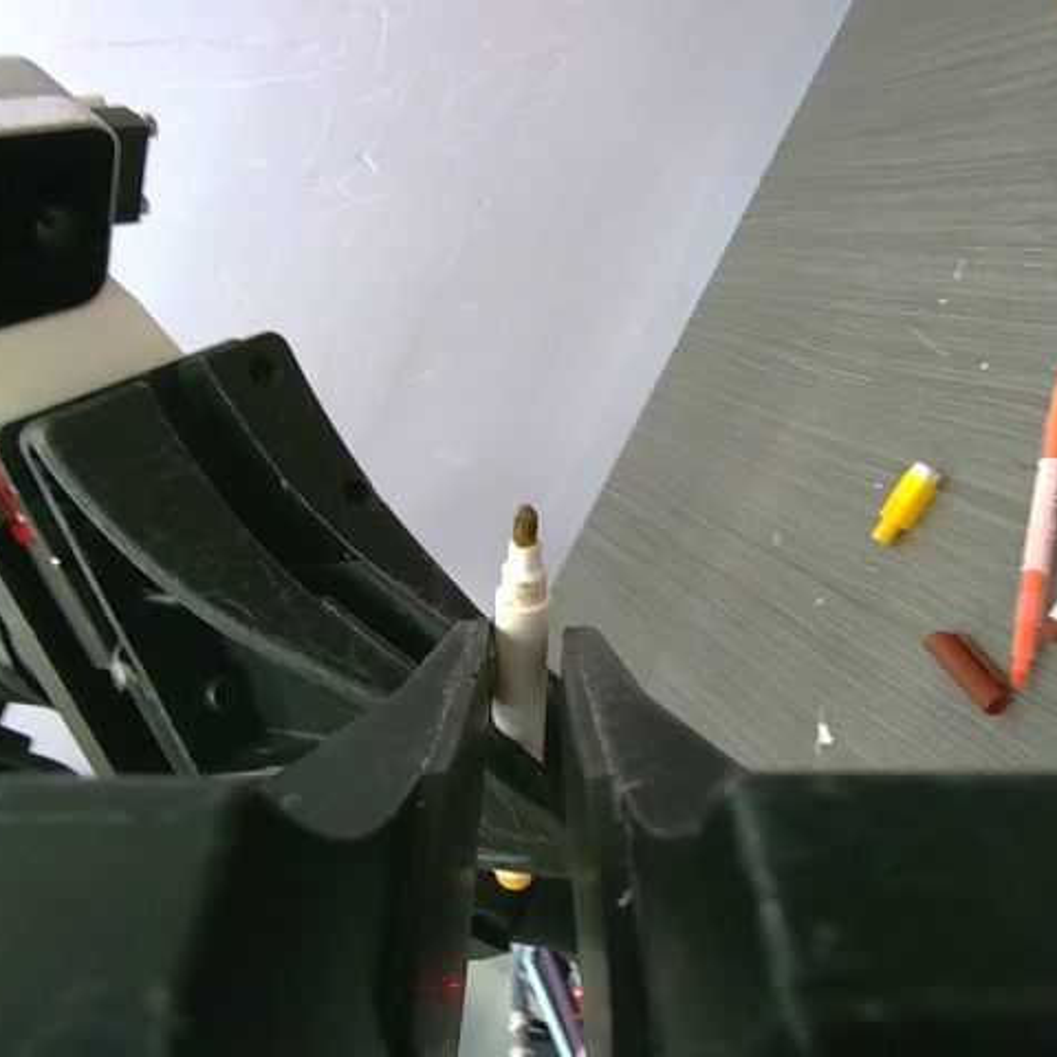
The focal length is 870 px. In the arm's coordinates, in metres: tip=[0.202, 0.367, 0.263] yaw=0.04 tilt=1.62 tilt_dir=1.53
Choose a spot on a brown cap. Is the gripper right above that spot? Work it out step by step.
Brown cap: at (956, 650)
Where the gripper would land: (535, 646)
Gap right in the picture ≈ -0.039 m, ignoring height (the point only appears right of the landing spot because of the viewpoint)
Gap up in the picture ≈ 0.123 m
Picture right, in the arm's axes = (cos(yaw), sin(yaw)) = (cos(0.04), sin(0.04)) = (0.999, 0.040)
Picture up, in the arm's axes = (-sin(yaw), cos(yaw)) = (-0.040, 0.999)
Move = gap right × picture right + gap up × picture up = -0.039 × (0.999, 0.040) + 0.123 × (-0.040, 0.999) = (-0.044, 0.121) m
Goal = tip + move = (0.202, 0.367) + (-0.044, 0.121) = (0.158, 0.488) m
Distance to move = √((-0.044)² + 0.121²) = 0.129 m
Lined up (within 0.02 m)? 0.129 ≥ 0.02, so no
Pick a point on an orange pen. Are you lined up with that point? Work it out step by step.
Orange pen: at (1040, 540)
Where the gripper would land: (535, 646)
Gap right in the picture ≈ 0.009 m
Gap up in the picture ≈ 0.146 m
Picture right, in the arm's axes = (cos(yaw), sin(yaw)) = (cos(0.04), sin(0.04)) = (0.999, 0.040)
Picture up, in the arm's axes = (-sin(yaw), cos(yaw)) = (-0.040, 0.999)
Move = gap right × picture right + gap up × picture up = 0.009 × (0.999, 0.040) + 0.146 × (-0.040, 0.999) = (0.003, 0.146) m
Goal = tip + move = (0.202, 0.367) + (0.003, 0.146) = (0.205, 0.513) m
Distance to move = √(0.003² + 0.146²) = 0.146 m
Lined up (within 0.02 m)? 0.146 ≥ 0.02, so no
